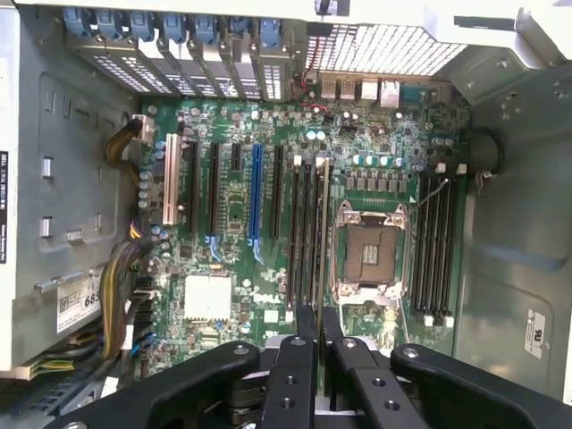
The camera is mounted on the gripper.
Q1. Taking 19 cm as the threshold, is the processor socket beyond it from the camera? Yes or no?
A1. Yes.

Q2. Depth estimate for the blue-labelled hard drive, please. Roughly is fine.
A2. Blue-labelled hard drive not visible.

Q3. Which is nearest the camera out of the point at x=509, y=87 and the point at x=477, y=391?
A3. The point at x=477, y=391.

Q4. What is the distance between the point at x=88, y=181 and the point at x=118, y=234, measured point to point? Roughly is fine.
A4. 7 cm.

